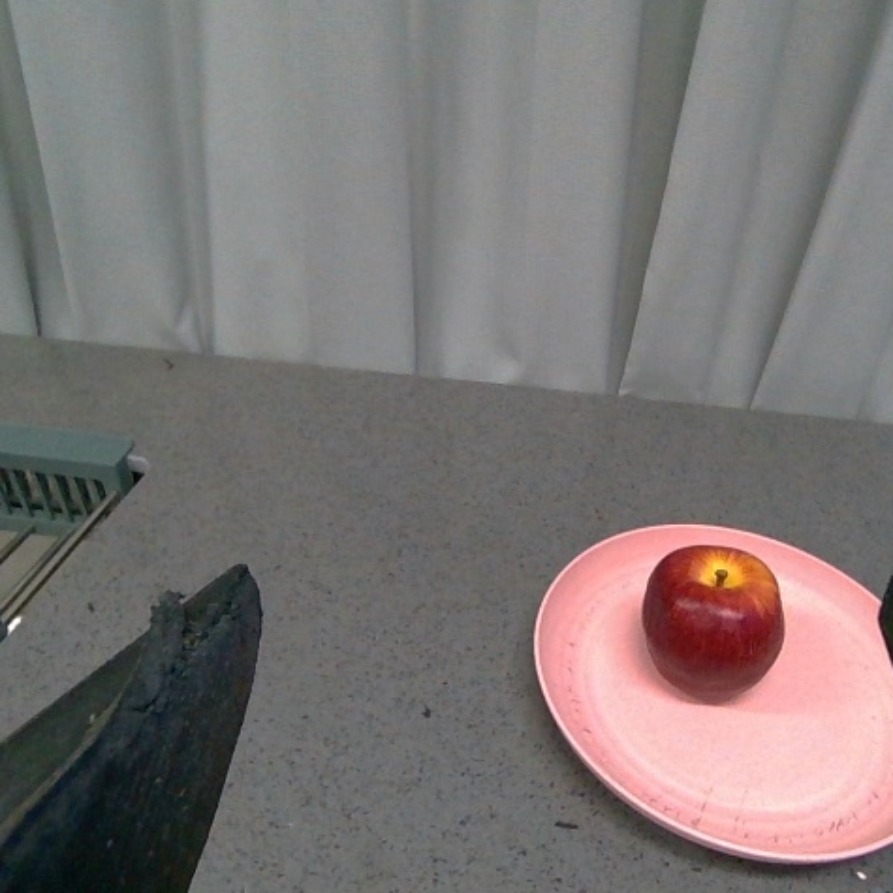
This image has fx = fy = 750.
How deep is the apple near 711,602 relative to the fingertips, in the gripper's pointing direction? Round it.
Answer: About 22cm.
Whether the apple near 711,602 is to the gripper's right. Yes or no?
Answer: Yes.
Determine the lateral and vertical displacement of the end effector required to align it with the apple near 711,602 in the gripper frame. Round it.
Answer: 10cm to the right; 20cm down.
